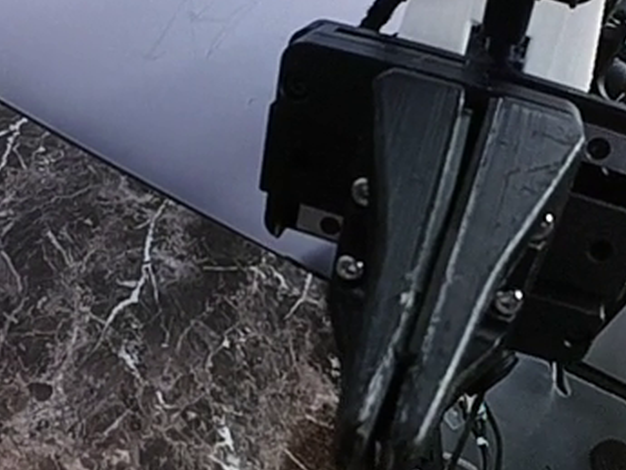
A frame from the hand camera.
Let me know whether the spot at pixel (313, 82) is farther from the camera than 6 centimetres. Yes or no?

yes

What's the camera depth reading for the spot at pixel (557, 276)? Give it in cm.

Close to 15.1 centimetres.

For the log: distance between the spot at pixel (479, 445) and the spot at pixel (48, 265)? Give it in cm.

approx 40.7 centimetres

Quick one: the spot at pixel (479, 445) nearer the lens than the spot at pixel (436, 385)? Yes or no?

no

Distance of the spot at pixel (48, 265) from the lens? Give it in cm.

Depth: 46.4 centimetres.

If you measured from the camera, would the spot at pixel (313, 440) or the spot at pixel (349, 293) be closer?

That's the spot at pixel (349, 293).

